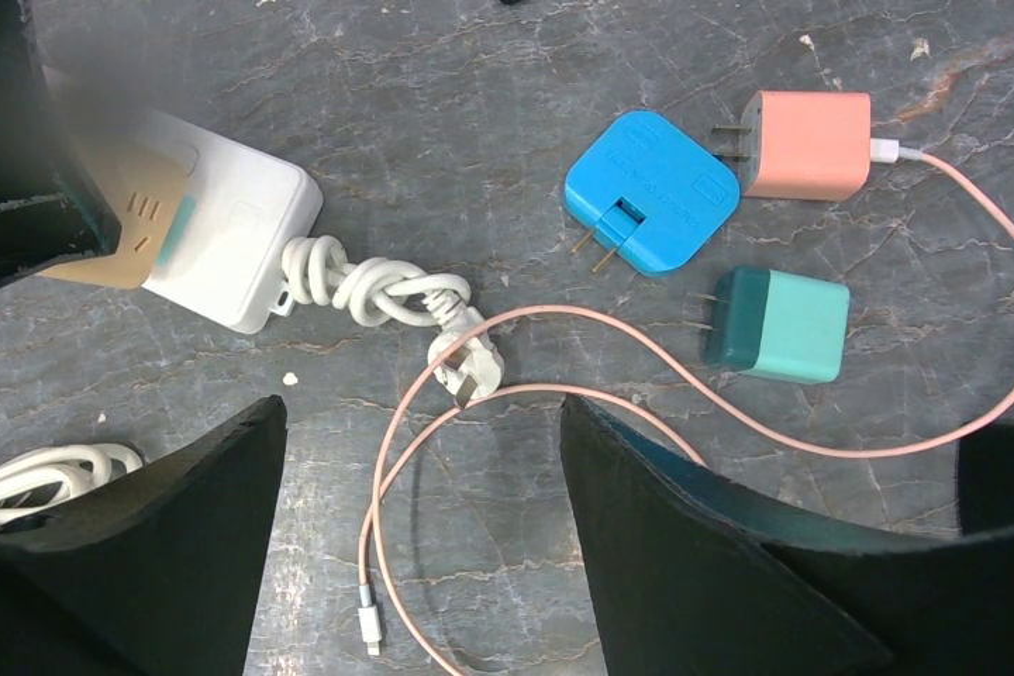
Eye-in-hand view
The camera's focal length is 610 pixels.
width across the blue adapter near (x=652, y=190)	0.06 meters
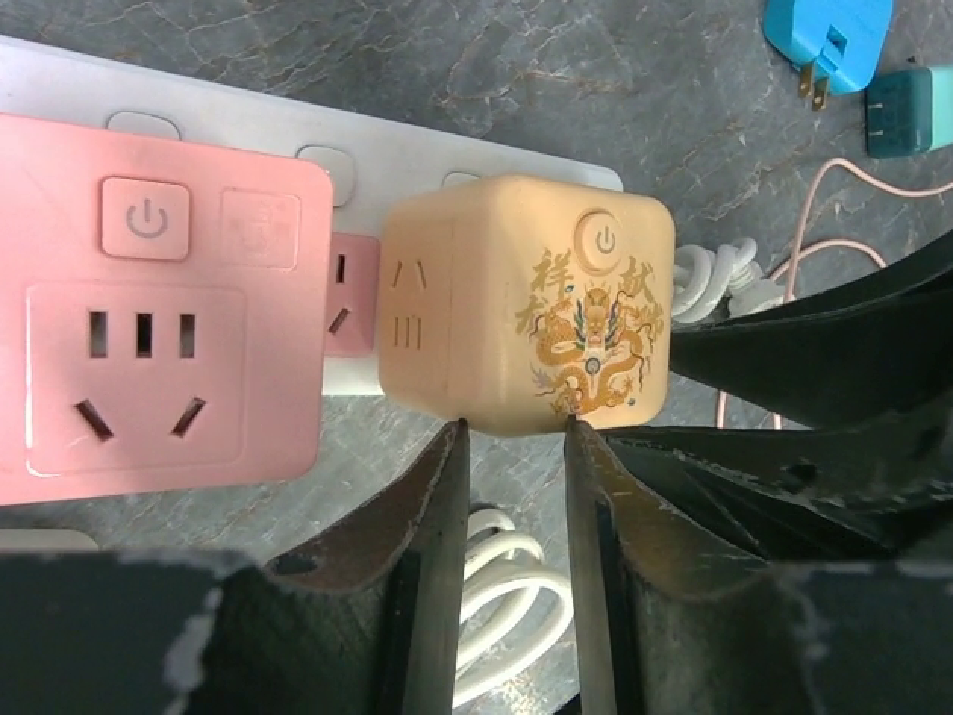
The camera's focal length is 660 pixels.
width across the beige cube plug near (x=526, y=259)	0.07 meters
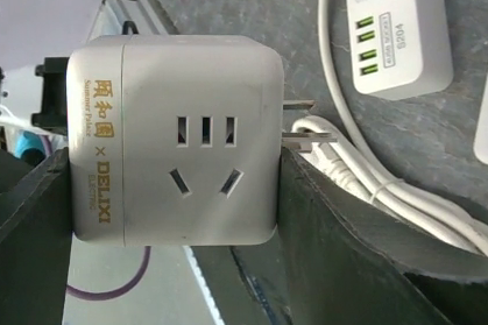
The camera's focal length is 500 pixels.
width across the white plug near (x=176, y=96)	0.06 meters
